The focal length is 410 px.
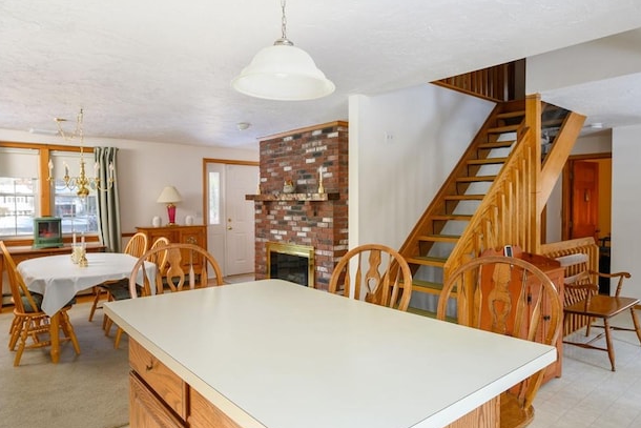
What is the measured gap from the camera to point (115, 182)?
592 centimetres

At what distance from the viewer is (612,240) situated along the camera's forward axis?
5.59 meters

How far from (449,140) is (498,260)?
11.6 ft

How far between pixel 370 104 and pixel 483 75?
2213 millimetres

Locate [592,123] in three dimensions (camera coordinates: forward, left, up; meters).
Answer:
(5.09, -3.31, 1.10)

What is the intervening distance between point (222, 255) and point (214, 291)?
5.30 metres

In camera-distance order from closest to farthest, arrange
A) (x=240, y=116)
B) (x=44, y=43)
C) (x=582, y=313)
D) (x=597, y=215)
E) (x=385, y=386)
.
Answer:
1. (x=385, y=386)
2. (x=44, y=43)
3. (x=582, y=313)
4. (x=240, y=116)
5. (x=597, y=215)

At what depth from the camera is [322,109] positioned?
13.7 feet

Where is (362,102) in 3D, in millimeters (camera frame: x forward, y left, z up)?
(3727, -372, 1001)

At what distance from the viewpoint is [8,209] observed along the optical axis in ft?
17.7

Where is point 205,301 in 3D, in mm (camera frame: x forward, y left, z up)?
(1855, 516, -391)

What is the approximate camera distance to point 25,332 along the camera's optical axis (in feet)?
11.5

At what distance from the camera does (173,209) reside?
6.38 m

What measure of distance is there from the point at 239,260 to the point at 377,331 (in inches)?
245

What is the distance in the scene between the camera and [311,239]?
15.9ft

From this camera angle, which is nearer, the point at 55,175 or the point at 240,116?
the point at 240,116

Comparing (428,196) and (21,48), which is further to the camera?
(428,196)

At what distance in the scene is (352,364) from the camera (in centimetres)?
113

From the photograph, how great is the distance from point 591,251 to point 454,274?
12.6 ft

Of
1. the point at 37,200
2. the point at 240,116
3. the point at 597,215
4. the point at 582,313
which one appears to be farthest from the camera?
the point at 597,215

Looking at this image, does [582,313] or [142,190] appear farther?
[142,190]

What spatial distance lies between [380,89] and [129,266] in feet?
9.30

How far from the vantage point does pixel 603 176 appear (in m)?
7.68
